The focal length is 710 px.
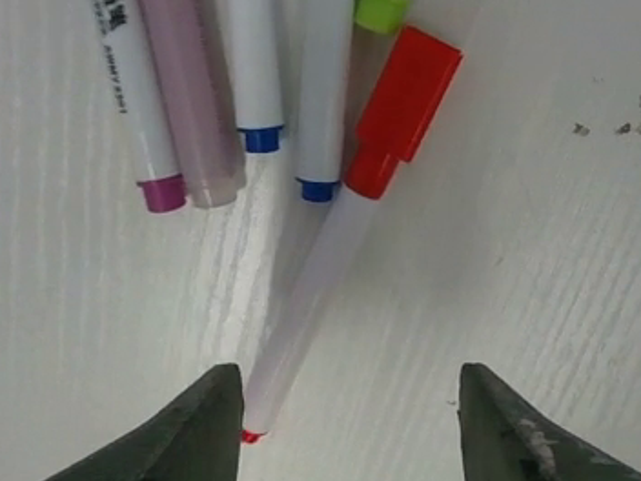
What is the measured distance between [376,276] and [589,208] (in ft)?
0.161

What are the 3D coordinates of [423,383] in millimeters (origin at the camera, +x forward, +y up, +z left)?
(171, -35, -25)

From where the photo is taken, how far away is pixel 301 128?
147 millimetres

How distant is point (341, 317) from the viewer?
0.168m

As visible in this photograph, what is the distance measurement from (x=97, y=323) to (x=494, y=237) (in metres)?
0.098

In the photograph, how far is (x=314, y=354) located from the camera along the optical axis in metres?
0.172

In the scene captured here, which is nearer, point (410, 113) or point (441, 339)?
point (410, 113)

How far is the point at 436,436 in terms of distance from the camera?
0.575 feet

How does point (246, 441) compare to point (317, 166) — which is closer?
point (317, 166)

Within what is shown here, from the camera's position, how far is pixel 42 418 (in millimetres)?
189

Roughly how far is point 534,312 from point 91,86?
11.0 centimetres

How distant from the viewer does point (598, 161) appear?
0.485 ft

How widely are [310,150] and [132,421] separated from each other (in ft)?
0.293

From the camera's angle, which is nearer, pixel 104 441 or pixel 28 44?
pixel 28 44

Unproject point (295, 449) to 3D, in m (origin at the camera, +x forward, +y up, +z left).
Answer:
(0.182, -0.054, 0.006)

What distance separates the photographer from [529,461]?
0.088m

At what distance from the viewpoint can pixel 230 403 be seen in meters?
0.128

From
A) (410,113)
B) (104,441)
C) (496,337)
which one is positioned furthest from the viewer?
(104,441)

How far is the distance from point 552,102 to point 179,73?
2.98 inches

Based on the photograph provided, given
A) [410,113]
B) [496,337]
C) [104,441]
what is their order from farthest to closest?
[104,441], [496,337], [410,113]

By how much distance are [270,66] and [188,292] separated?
0.058 metres

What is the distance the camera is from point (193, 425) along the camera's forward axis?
106 mm

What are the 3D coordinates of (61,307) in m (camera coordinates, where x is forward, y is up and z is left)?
(0.176, -0.016, 0.063)
